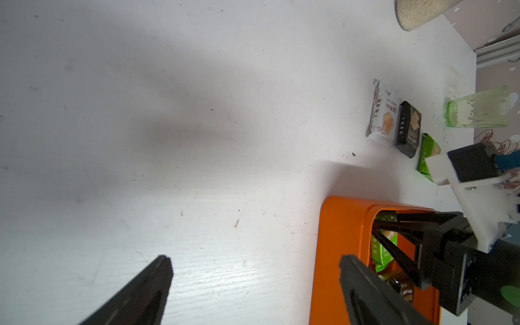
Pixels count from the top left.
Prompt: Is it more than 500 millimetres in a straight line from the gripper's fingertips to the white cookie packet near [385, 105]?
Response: No.

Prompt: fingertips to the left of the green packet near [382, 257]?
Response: Yes.

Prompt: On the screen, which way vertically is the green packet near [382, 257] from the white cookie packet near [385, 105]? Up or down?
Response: Down.

